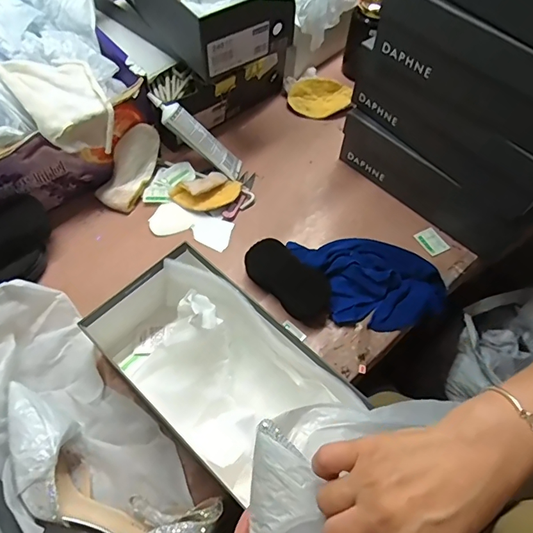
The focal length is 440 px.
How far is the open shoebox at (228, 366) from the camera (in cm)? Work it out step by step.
Opposite edges: (79, 323), (249, 501)
True span ≈ 28.1 cm
Span in pixels = sqrt((249 - 79)^2 + (501 - 323)^2) = 246 px
Distance from the camera = focal length * true span / span in pixels = 440 * 28.1 / 246 = 50.3 cm
